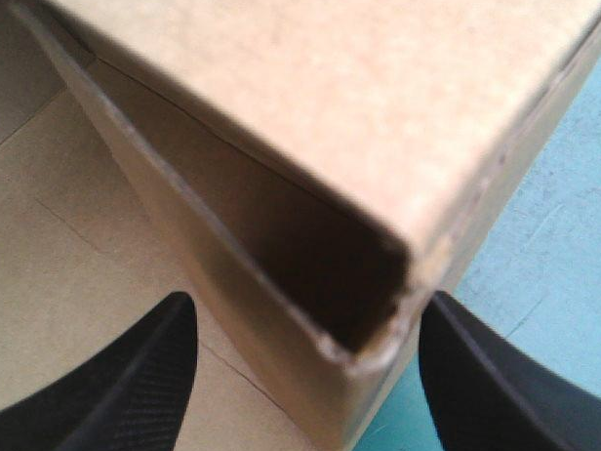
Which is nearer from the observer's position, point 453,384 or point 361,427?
point 453,384

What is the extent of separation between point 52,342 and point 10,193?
101 mm

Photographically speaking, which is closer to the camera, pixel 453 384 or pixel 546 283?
pixel 453 384

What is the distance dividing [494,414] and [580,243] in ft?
0.670

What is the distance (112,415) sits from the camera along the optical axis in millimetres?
75

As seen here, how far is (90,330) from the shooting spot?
26.8 cm

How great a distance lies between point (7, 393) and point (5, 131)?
0.536 ft

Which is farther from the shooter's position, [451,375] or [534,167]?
[534,167]

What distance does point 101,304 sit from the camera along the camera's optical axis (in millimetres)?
272

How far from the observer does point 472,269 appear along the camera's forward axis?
25.2 cm

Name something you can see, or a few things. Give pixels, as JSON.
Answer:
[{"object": "doubled wall", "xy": [310, 104]}]

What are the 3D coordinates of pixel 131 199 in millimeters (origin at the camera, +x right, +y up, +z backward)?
(-102, 16, -290)

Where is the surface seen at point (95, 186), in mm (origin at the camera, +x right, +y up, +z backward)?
(-126, 24, -296)

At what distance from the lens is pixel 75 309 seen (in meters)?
0.273

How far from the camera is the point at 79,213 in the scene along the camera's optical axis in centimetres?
29.2

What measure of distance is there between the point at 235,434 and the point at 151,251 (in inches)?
4.26

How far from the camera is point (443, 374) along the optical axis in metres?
0.105

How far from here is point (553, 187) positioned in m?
0.263
